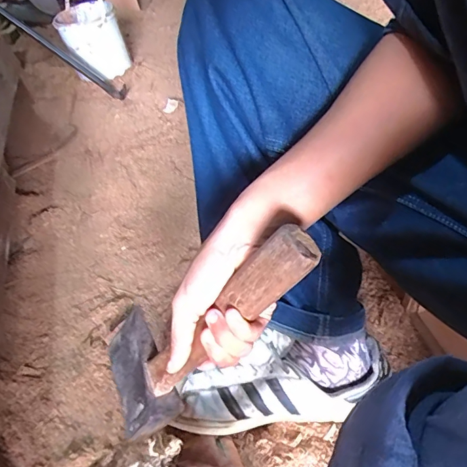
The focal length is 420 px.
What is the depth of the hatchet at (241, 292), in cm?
35.0
